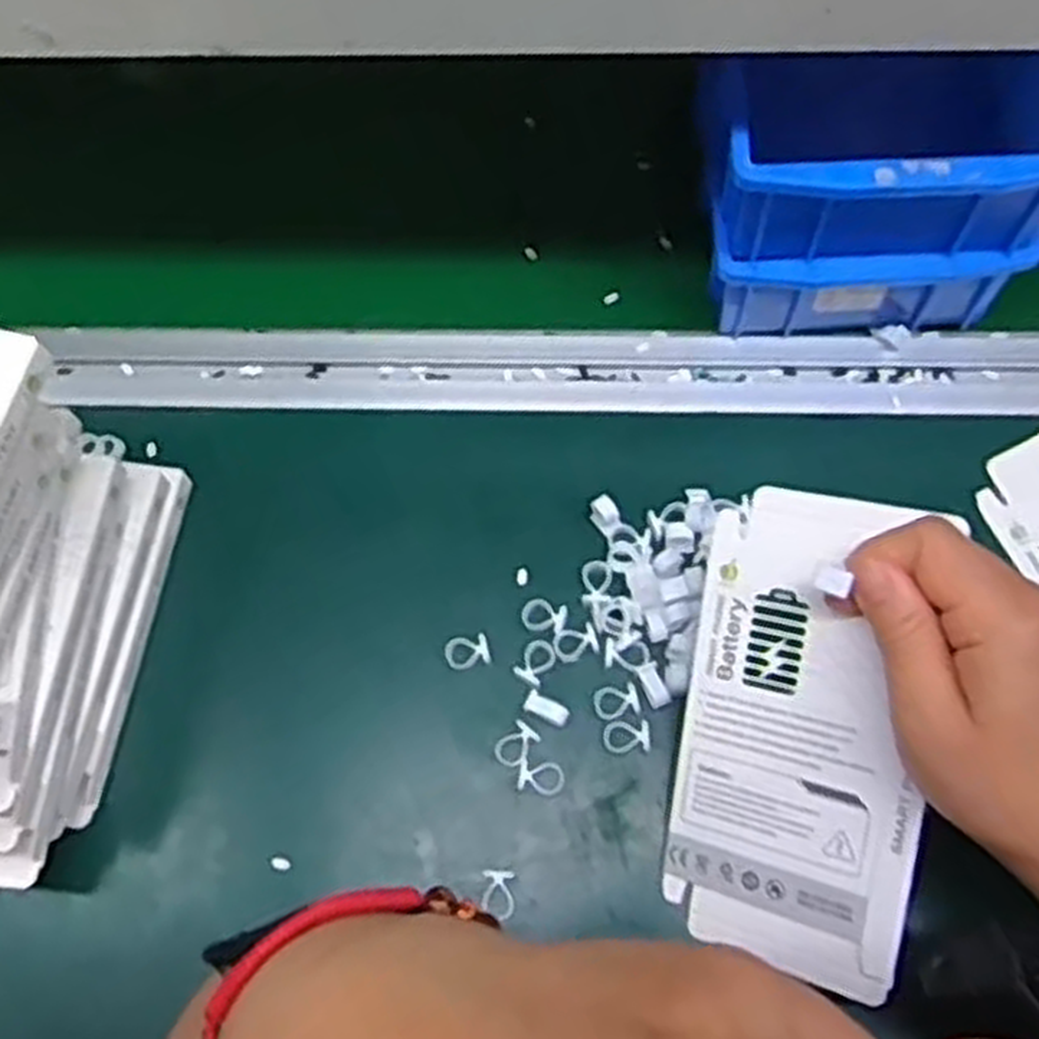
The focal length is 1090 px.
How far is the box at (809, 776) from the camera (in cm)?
39.2
